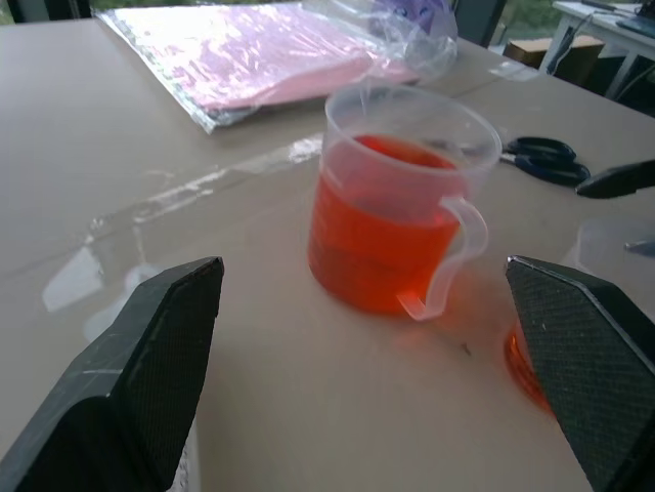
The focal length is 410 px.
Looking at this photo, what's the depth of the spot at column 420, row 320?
Around 226 mm.
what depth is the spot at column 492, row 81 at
Around 532 mm.
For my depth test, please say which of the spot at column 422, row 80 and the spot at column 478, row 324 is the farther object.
The spot at column 422, row 80.
